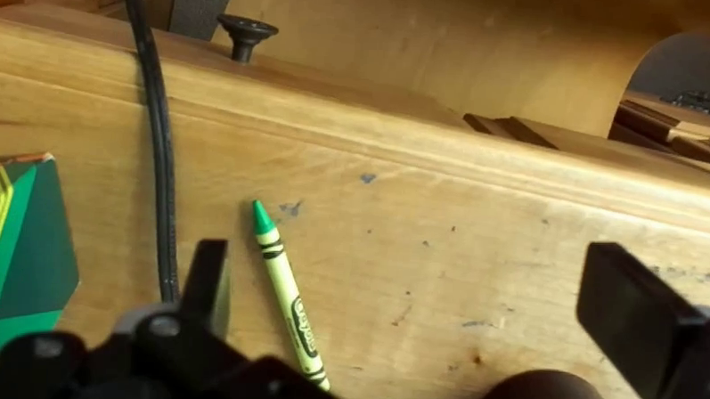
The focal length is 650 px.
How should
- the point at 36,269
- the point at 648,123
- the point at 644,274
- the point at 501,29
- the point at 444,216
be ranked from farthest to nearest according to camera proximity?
the point at 648,123, the point at 501,29, the point at 444,216, the point at 36,269, the point at 644,274

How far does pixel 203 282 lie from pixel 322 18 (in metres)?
0.48

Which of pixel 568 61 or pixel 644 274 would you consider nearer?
pixel 644 274

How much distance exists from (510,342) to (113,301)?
0.16 m

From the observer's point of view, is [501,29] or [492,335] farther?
[501,29]

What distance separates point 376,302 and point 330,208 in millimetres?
45

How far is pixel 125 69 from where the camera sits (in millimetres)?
229

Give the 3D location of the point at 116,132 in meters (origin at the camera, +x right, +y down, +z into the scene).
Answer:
(-0.087, -0.025, 0.230)

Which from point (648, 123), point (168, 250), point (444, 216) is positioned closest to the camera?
point (168, 250)

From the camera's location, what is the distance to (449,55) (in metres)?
0.60

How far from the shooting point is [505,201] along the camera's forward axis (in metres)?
0.26

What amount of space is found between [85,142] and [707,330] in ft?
0.65

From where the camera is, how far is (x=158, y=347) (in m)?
0.11

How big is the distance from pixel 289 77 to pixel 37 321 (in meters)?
0.15

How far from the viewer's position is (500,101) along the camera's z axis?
61.7 cm

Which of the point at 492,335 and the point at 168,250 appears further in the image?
the point at 492,335

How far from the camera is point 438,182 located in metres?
0.25

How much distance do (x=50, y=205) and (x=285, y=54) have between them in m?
0.39

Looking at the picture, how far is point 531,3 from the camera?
22.74 inches

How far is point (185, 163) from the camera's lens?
238 millimetres

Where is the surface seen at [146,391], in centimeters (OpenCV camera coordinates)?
(-3.6, 3.3, 10.8)

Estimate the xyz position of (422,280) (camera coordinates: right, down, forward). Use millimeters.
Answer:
(26, 32, 267)

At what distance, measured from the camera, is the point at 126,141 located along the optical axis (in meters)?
0.23
